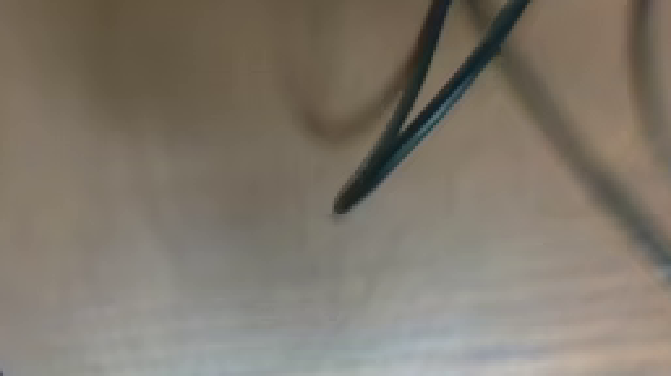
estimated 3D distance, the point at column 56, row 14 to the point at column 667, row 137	20.9 cm
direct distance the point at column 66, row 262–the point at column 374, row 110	10.8 cm
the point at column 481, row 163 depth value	28.3 cm
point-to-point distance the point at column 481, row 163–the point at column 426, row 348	6.3 cm
